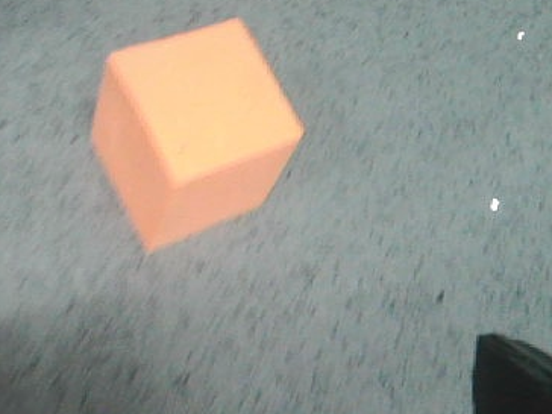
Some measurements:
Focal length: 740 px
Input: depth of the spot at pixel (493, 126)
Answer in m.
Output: 0.41 m.
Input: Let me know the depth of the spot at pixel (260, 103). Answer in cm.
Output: 29 cm.
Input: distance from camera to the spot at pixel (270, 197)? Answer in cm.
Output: 35 cm.
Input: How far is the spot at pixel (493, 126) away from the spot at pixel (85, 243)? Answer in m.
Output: 0.23 m.
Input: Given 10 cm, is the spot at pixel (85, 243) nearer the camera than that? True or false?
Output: False.
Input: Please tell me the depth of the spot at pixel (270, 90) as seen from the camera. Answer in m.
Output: 0.30 m.
